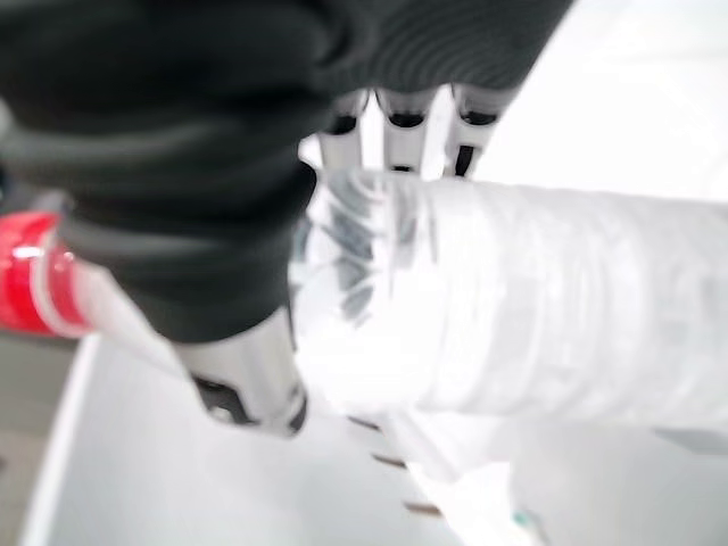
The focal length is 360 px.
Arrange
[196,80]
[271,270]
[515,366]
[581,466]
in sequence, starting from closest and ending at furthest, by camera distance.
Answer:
1. [196,80]
2. [271,270]
3. [515,366]
4. [581,466]

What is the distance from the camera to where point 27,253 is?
0.325ft

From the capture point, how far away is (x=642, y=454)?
13.4cm

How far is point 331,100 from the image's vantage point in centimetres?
5.9

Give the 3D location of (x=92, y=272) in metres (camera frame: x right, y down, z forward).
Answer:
(-0.066, -0.004, 0.093)

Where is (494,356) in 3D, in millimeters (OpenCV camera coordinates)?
(35, 16, 87)

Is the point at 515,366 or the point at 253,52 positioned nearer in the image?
the point at 253,52

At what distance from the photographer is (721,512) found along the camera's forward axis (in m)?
0.113

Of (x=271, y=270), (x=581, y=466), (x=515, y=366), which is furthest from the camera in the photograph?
(x=581, y=466)

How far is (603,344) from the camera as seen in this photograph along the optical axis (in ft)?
0.270

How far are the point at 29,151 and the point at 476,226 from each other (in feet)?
0.264

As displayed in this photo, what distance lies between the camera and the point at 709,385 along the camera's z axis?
0.280 feet

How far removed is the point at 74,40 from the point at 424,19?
47 mm

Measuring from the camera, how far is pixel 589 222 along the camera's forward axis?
85mm

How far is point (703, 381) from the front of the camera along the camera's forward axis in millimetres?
85

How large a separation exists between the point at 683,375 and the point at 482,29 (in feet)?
0.289

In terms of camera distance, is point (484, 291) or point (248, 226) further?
point (484, 291)

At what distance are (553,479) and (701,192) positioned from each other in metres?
0.147

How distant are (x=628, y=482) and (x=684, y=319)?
0.086 m

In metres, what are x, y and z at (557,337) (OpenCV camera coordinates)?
(0.048, 0.011, 0.083)

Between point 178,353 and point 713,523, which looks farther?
point 713,523

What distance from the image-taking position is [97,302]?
95 mm
